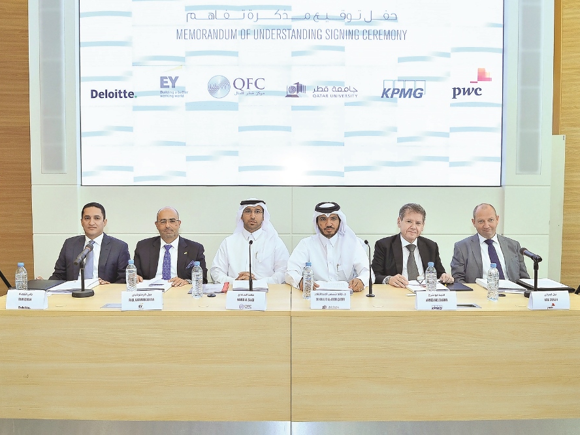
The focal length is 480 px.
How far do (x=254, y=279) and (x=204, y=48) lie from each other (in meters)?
2.19

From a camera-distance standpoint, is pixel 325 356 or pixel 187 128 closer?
pixel 325 356

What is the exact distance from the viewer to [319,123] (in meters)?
4.43

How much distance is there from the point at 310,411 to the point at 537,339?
1137 millimetres

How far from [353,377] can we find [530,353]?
853 millimetres

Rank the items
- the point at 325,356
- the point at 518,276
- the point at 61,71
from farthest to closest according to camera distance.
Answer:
the point at 61,71
the point at 518,276
the point at 325,356

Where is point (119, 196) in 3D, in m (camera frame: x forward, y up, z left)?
(4.42, 0.19, 1.56)

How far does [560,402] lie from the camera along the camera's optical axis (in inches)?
89.7

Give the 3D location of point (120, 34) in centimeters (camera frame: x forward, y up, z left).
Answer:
(439, 166, 154)

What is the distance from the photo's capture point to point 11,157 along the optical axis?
5.11 m

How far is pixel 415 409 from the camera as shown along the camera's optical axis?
2.28 meters

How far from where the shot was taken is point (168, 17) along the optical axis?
4.37 meters

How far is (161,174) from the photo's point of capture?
4.48 meters

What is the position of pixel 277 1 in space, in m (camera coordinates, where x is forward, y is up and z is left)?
(4.37, 1.96, 0.11)

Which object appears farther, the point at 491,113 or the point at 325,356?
the point at 491,113

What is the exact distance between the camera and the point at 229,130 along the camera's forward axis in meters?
4.43

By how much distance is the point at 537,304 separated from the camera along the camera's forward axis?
2314mm

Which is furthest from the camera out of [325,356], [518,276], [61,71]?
[61,71]

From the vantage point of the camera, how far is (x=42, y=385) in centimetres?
232

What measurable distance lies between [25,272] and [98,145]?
199 centimetres

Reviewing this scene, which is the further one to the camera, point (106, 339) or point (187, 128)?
point (187, 128)

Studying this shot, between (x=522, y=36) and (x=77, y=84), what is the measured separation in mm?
4035

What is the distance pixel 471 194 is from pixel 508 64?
1.21m
